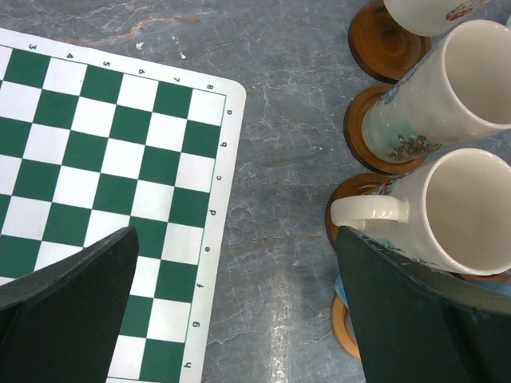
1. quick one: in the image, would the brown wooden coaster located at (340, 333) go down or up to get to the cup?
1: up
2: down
1: up
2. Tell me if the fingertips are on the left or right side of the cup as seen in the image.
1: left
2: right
1: left
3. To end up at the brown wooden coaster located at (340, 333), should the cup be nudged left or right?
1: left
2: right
1: left
